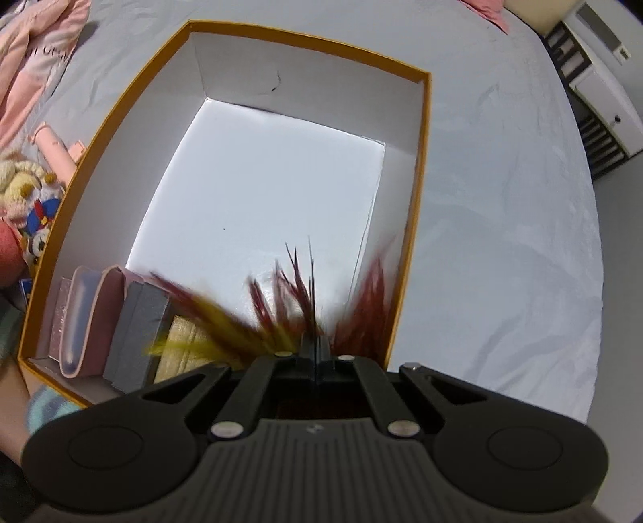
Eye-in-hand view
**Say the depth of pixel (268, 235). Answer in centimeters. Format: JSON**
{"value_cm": 26.2}

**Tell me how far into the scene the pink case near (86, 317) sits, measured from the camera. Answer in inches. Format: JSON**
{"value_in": 5.2}

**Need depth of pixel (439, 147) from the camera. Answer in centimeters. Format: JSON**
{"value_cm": 33.0}

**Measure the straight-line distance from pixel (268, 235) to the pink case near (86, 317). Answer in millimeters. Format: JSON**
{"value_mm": 167}

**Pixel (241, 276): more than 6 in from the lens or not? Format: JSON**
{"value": true}

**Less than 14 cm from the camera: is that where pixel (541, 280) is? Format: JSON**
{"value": false}

